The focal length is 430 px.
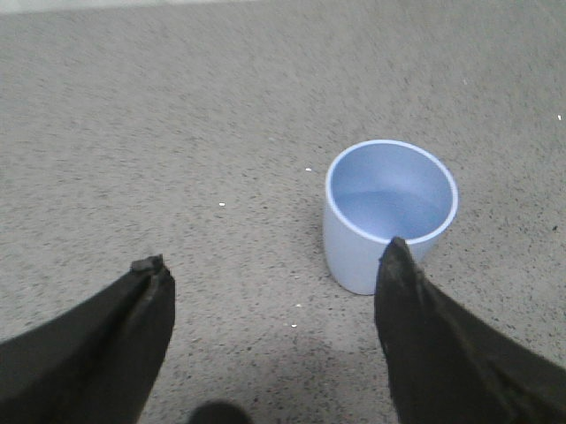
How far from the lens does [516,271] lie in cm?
34.3

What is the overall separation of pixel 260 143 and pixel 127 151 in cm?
12.7

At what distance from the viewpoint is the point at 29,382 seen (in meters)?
0.061

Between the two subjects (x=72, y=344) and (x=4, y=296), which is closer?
(x=72, y=344)

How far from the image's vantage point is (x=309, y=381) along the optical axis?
0.296m

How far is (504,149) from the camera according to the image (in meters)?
0.419

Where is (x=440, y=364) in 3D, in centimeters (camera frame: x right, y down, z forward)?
(2.9, 3.2, 8.2)

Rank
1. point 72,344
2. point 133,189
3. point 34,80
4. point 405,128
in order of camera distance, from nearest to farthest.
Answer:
1. point 72,344
2. point 133,189
3. point 405,128
4. point 34,80

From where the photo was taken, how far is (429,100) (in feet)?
1.508

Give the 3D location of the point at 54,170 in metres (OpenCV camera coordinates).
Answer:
(-0.211, -0.020, 0.402)

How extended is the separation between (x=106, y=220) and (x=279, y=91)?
0.219m

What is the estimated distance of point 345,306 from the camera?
327mm

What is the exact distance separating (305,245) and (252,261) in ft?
0.150

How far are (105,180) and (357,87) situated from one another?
0.274 meters

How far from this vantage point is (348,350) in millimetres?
308

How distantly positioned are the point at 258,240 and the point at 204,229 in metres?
0.047

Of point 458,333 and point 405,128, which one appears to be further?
point 405,128

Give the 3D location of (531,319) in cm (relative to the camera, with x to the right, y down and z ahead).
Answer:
(18.2, 9.3, 32.1)

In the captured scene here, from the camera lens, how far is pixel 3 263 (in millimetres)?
347

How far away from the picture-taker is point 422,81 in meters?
0.477

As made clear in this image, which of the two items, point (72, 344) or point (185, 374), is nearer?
point (72, 344)

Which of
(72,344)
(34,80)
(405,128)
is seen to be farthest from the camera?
(34,80)

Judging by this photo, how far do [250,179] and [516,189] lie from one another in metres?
0.238
